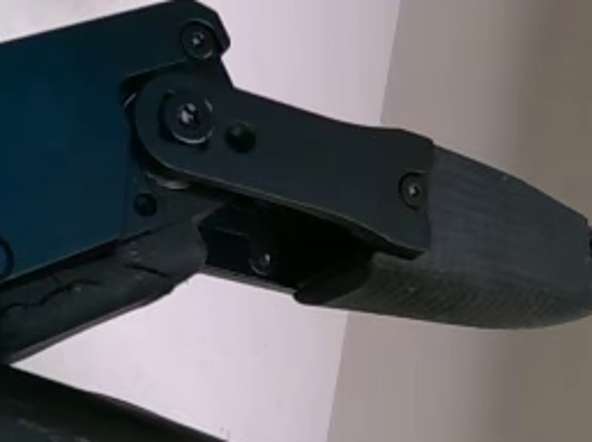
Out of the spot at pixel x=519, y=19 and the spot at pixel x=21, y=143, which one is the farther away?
The spot at pixel x=519, y=19 lies farther out.
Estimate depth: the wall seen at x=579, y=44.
About 42.1 inches from the camera.
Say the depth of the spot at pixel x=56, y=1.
The camera is 13.4 inches from the spot at pixel x=56, y=1.
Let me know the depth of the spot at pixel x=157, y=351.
17.0 inches.
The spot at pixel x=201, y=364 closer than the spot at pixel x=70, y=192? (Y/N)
N
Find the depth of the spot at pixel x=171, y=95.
Looks like 3.6 inches.
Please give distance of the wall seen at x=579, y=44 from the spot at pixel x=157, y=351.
Approximately 31.3 inches.
